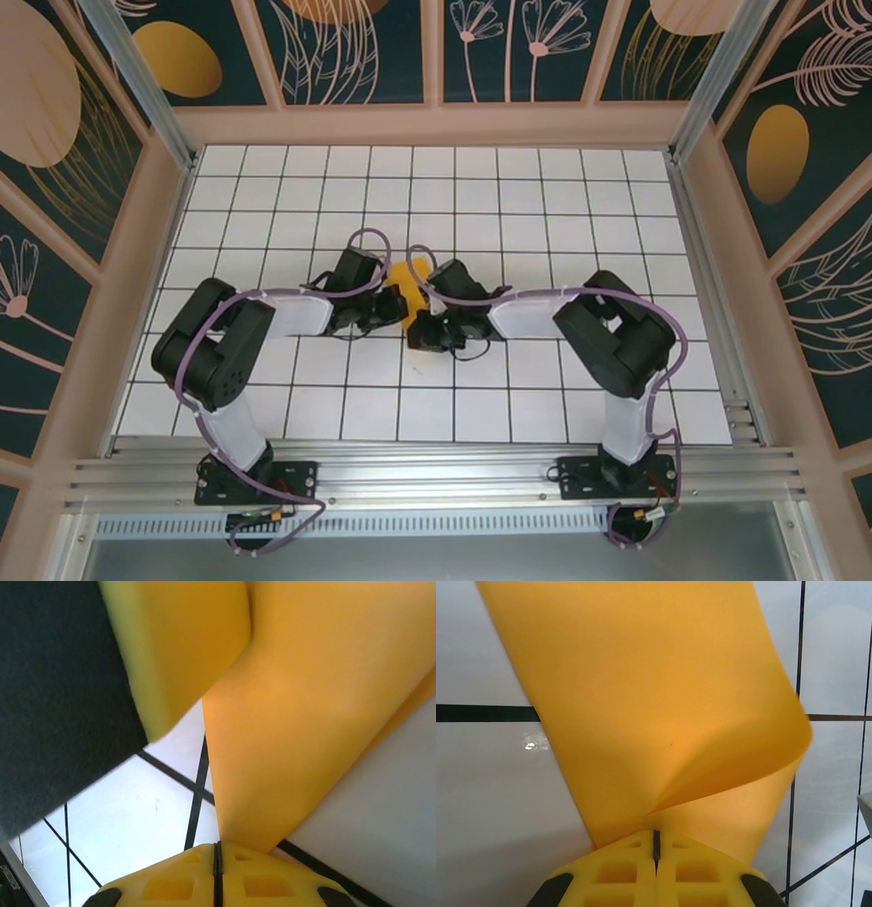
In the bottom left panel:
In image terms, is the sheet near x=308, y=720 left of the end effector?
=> no
